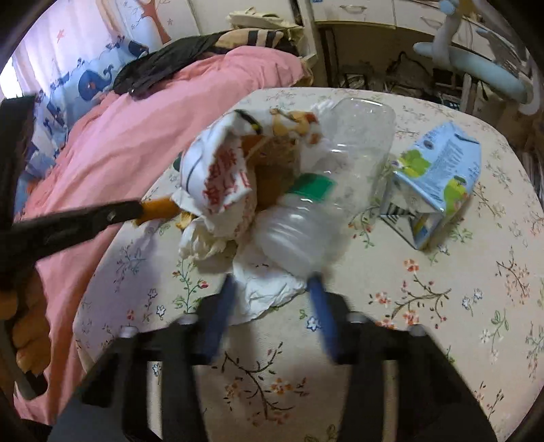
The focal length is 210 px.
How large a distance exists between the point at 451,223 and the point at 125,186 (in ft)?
1.171

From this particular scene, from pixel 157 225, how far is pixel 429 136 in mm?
279

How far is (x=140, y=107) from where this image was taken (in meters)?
0.351

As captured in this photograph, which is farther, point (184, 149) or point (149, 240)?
point (184, 149)

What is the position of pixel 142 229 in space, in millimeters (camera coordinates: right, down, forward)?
(-138, 1, 192)

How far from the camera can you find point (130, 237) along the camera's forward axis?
190 mm

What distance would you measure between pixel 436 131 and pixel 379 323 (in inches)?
7.01

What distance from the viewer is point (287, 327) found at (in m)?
0.117

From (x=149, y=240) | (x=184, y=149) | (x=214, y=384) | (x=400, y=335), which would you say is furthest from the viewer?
(x=184, y=149)

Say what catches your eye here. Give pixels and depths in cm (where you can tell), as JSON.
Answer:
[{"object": "light blue drink carton", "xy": [438, 183], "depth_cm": 10.7}, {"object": "clear plastic bottle", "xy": [326, 177]}, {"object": "crumpled white paper", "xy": [268, 285], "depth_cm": 12.2}]

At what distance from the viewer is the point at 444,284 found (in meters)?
0.104

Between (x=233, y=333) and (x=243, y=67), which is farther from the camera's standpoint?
(x=243, y=67)

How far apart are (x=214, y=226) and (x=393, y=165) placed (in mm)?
120

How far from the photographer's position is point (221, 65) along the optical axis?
0.455 meters

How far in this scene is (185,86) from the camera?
0.381 meters

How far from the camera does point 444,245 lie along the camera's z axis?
119 mm

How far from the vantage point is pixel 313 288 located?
0.350 ft

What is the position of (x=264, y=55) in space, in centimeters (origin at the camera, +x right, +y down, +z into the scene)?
(-2.1, -49.6, 44.7)
